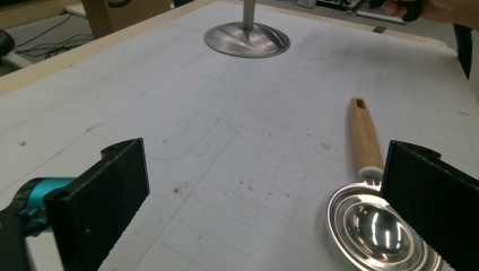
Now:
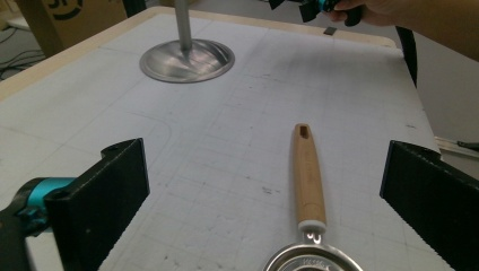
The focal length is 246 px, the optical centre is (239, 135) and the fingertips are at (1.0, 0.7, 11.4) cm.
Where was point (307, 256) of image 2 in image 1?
[366, 195]
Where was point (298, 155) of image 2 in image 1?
[356, 120]
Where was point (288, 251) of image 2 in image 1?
[348, 188]
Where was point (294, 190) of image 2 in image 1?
[350, 148]
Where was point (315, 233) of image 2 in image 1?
[376, 179]
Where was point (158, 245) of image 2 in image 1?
[233, 173]
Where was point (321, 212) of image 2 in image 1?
[380, 162]
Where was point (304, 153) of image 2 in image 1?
[362, 118]
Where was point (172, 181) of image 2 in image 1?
[241, 129]
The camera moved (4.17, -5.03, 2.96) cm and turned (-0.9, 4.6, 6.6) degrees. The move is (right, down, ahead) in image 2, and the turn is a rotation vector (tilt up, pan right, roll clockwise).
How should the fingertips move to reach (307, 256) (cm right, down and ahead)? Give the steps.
Same point in image 1: (366, 195)
Lens distortion: small
Corrected for the turn = (366, 195) rotated by (0.9, -4.6, -6.6) degrees = (347, 175)
Shift in y = 175 - 256 = -81 px
Pixels from centre = 175 - 135 = 40 px
Depth = (focal length × move down - pixels from centre × move ahead) / shift = (246 × (-5.03) - 40 × 2.96) / (-81) = (-1237.38 - 118.4) / (-81) = -1355.78 / (-81) = 16.7 cm
Right of the camera = (x - centre x) × depth / focal length = (307 - 239) × 16.7 / 246 = 4.6 cm
Down from the camera = (y - centre y) × depth / focal length = (256 - 135) × 16.7 / 246 = 8.2 cm
Offset = (right, down, depth) - fingertips = (4.6, 8.2, 16.7) - (1.0, 0.7, 11.4) = (3.6, 7.5, 5.3) cm
Between the fingers? no
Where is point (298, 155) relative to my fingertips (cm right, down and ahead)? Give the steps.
Same point in image 1: (356, 120)
Lens distortion: small
Corrected for the turn = (356, 120) rotated by (0.9, -4.6, -6.6) degrees = (330, 105)
Shift in y = 105 - 155 = -50 px
Pixels from centre = 105 - 135 = -30 px
Depth = (focal length × move down - pixels from centre × move ahead) / shift = (246 × (-5.03) - (-30) × 2.96) / (-50) = (-1237.38 - (-88.8)) / (-50) = -1148.58 / (-50) = 23.0 cm
Right of the camera = (x - centre x) × depth / focal length = (298 - 239) × 23.0 / 246 = 5.5 cm
Down from the camera = (y - centre y) × depth / focal length = (155 - 135) × 23.0 / 246 = 1.9 cm
Offset = (right, down, depth) - fingertips = (5.5, 1.9, 23.0) - (1.0, 0.7, 11.4) = (4.5, 1.2, 11.6) cm
Between the fingers? no
